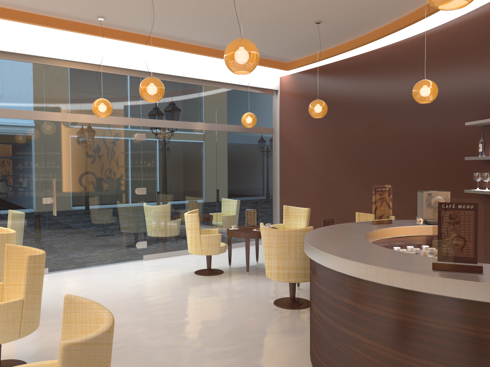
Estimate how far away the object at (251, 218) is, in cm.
722.3
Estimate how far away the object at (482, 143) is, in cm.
536.2
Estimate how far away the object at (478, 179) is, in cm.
545.4
